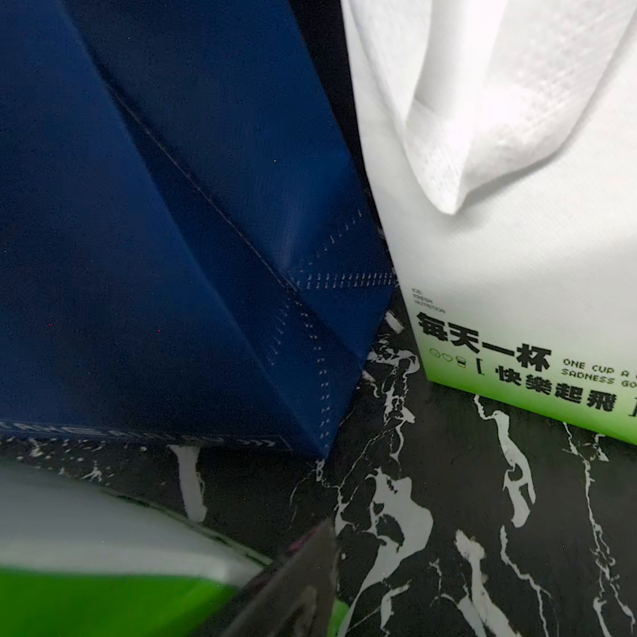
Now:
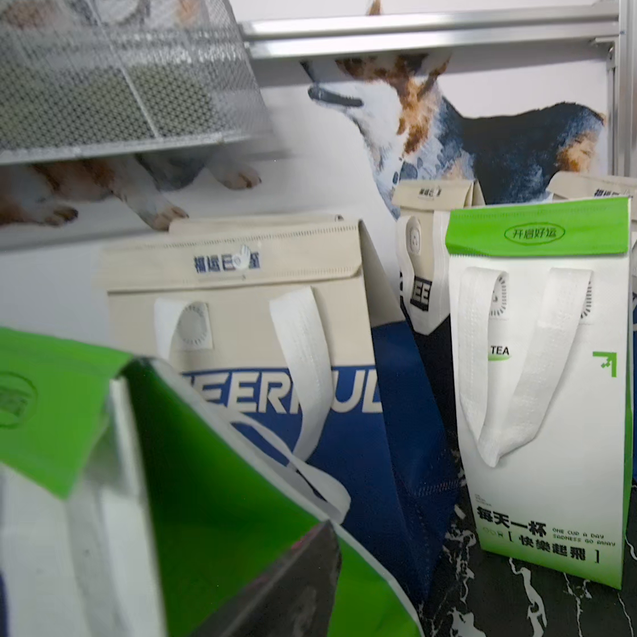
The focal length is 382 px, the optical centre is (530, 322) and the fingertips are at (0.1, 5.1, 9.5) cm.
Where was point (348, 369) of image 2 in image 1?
out of view
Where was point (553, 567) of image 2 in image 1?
[550, 415]
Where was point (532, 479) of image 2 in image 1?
[540, 262]
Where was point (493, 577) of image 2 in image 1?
[447, 423]
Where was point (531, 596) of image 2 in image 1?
[510, 455]
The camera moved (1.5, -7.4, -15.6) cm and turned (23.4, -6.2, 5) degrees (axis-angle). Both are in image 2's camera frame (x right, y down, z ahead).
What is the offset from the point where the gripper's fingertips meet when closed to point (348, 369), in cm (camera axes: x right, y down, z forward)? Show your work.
Match in image 1: out of view, so can't triangulate
Depth ≈ 24.6 cm
Right of the camera ≈ -11.7 cm
Down from the camera ≈ 2.8 cm
Offset = (right, down, depth) − fingertips = (-11.7, 2.8, 24.6) − (0.1, 5.1, 9.5) = (-11.8, -2.3, 15.1) cm
If I closed now, would that point be between the fingertips? no
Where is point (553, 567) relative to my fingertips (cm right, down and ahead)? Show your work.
Match in image 1: (550, 415)
Lens distortion: small
Without the rotation = (550, 415) rotated by (-23.4, 6.2, -5) degrees = (619, 609)
Disparity in x = 619 − 553 = 66 px
Pixels from centre = 619 − 530 = 89 px
Depth = (focal length × move right − pixels from centre × move ahead) ÷ disparity = (382 × 1.5 − 89 × (-15.6)) ÷ 66 = (573 − (-1388.4)) ÷ 66 = 1961.4 ÷ 66 = 29.7 cm
Right of the camera ≈ 1.8 cm
Down from the camera ≈ 17.8 cm
Offset = (right, down, depth) − fingertips = (1.8, 17.8, 29.7) − (0.1, 5.1, 9.5) = (1.7, 12.7, 20.2) cm
If I closed now, would that point be between the fingertips? no
